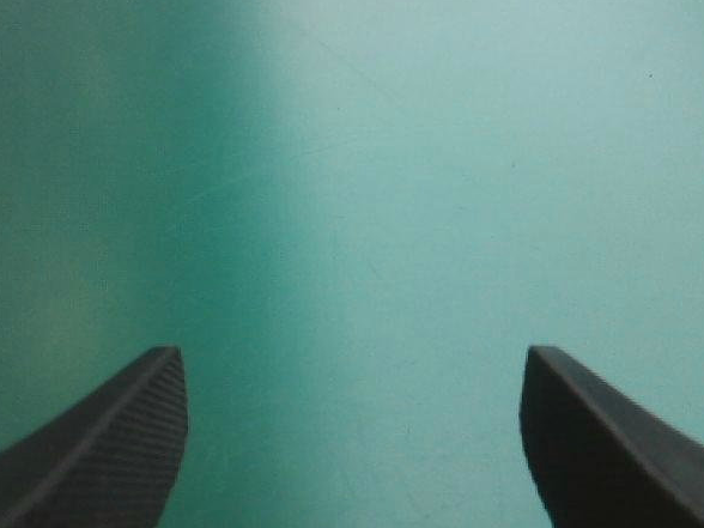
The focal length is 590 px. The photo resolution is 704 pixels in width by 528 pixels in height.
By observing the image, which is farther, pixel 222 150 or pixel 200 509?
pixel 222 150

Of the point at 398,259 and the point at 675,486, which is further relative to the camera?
the point at 398,259

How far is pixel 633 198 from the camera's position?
1.123 ft

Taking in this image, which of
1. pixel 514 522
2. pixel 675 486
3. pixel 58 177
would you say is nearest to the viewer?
pixel 675 486

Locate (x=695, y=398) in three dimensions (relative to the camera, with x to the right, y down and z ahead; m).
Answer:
(0.155, 0.061, 0.275)

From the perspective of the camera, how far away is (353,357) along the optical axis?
28.4cm

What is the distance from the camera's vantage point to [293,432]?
26.5 centimetres

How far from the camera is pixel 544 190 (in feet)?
1.131

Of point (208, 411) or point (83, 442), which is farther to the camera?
point (208, 411)

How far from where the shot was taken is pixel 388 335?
29.0 cm

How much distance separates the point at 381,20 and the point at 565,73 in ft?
0.455

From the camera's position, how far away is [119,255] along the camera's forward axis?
31.8cm

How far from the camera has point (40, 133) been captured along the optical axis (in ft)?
1.207

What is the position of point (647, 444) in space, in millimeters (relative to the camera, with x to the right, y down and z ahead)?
(40, 24, 82)

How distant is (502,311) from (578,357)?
4.0 centimetres

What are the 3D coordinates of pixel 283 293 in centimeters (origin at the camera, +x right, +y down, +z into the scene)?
(-3.5, 1.5, 30.5)

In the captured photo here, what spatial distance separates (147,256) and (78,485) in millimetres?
252

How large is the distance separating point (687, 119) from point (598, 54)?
7.8cm

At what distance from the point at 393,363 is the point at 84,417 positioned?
0.666 ft

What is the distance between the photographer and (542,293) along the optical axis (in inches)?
12.03

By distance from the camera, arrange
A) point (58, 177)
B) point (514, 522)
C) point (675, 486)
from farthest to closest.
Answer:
1. point (58, 177)
2. point (514, 522)
3. point (675, 486)

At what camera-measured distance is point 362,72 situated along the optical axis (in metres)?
0.403

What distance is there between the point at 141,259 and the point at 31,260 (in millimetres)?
57
